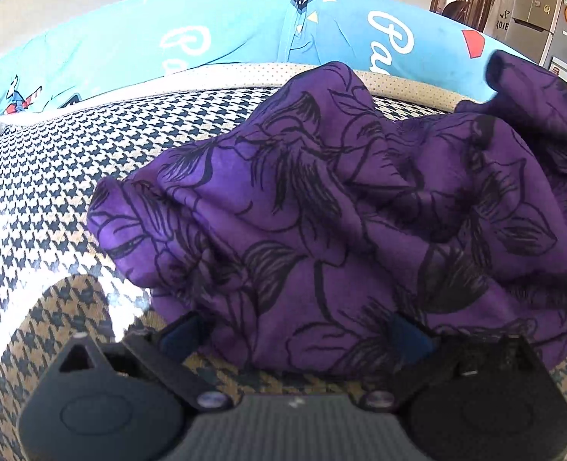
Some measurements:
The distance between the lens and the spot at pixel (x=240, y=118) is 323mm.
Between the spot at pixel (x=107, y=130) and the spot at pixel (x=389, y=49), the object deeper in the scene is the spot at pixel (x=389, y=49).
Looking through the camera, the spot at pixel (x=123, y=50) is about 345mm away.
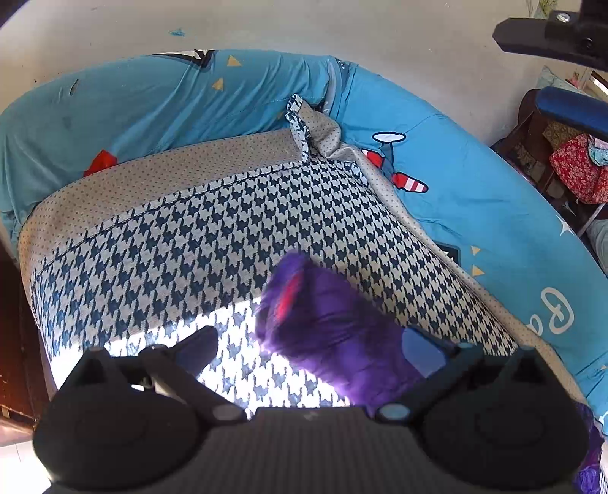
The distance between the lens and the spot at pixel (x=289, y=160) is 464mm.
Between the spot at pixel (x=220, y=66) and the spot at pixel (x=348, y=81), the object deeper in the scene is the spot at pixel (x=348, y=81).
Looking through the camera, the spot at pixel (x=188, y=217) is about 326mm away.
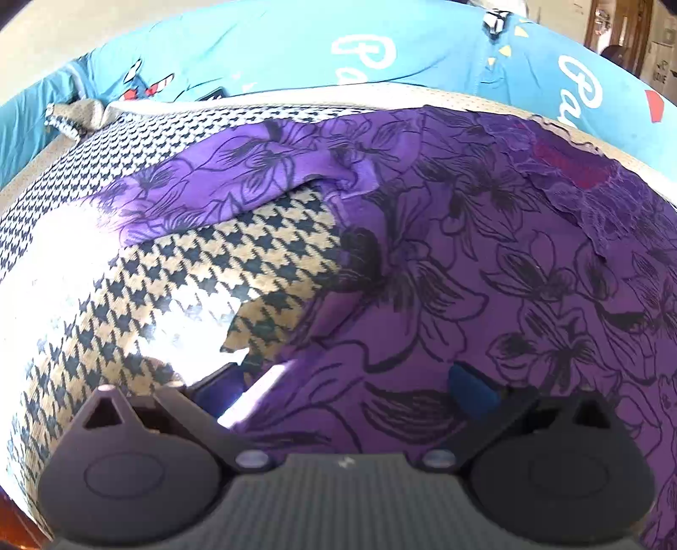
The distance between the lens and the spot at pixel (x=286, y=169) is 214mm.
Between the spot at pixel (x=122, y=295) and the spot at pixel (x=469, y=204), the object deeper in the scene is the spot at pixel (x=469, y=204).
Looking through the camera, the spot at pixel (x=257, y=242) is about 221mm away.
